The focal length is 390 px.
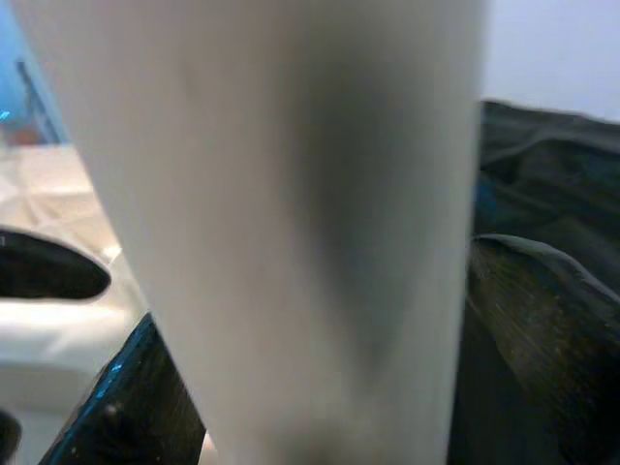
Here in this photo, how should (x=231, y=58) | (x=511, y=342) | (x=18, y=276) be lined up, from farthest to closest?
(x=18, y=276) > (x=511, y=342) > (x=231, y=58)

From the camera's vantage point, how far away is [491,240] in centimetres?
7.2

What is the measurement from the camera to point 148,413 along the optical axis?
0.197ft

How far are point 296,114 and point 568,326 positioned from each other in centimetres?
5.2

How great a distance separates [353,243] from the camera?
5.0 cm

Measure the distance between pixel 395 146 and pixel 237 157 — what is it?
0.79 inches

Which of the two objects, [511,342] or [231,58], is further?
[511,342]

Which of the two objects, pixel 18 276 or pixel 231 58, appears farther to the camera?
pixel 18 276

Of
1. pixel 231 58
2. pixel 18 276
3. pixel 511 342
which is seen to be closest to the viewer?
pixel 231 58

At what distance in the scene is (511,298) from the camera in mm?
65

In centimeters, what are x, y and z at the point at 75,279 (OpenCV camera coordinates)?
(-7.9, 1.7, 13.1)

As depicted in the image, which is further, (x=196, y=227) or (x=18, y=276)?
(x=18, y=276)

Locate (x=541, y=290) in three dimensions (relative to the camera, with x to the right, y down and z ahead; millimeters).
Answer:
(37, 10, 63)

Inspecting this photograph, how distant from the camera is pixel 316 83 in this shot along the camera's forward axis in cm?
4.5

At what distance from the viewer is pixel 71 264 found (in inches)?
5.20

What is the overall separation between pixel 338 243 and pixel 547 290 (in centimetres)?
3.7

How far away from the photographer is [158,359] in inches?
2.46

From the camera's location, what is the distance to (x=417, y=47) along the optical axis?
0.254 ft

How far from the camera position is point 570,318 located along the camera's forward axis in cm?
6.0

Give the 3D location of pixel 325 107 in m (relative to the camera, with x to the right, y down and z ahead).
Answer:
(0.002, -0.014, 0.046)

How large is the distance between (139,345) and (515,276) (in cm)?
6.2

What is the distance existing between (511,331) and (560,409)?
13 millimetres
